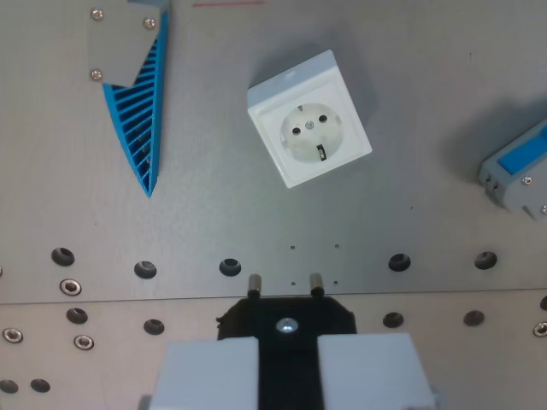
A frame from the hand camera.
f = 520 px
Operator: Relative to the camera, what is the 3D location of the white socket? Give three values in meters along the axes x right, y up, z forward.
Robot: 0.017, 0.062, 0.332
